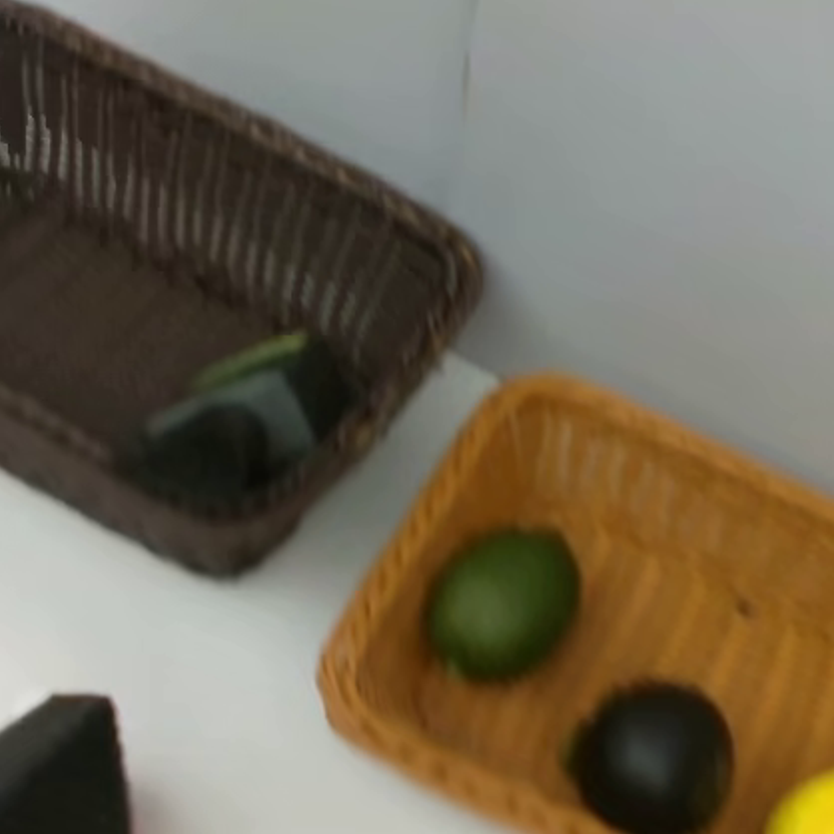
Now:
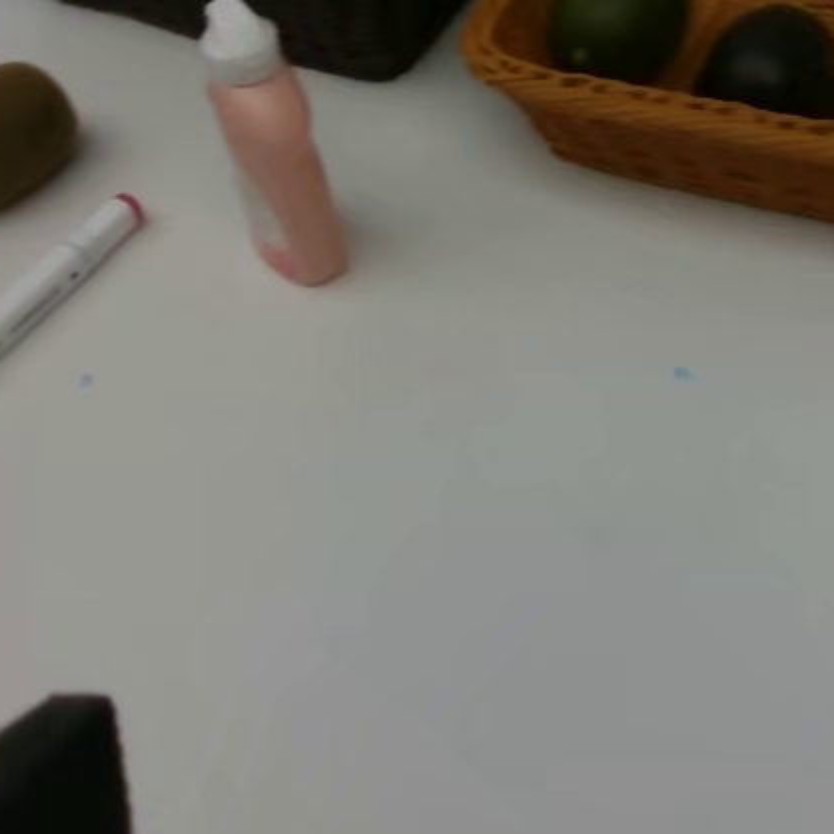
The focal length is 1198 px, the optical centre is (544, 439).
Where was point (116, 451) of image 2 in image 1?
out of view
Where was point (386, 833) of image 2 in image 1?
out of view
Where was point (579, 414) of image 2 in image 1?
out of view
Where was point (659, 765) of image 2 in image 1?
out of view
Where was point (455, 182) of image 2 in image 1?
[288, 755]
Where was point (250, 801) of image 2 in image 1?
out of view
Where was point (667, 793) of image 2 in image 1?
out of view
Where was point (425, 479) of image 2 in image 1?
out of view
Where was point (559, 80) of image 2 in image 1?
[427, 765]
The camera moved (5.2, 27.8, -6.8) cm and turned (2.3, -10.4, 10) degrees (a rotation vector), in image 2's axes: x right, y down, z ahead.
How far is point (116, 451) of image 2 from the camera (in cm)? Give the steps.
Match in image 1: out of view, so can't triangulate
Depth ≈ 47.9 cm
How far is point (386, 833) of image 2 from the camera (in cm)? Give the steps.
Match in image 1: out of view, so can't triangulate
Depth ≈ 37.7 cm
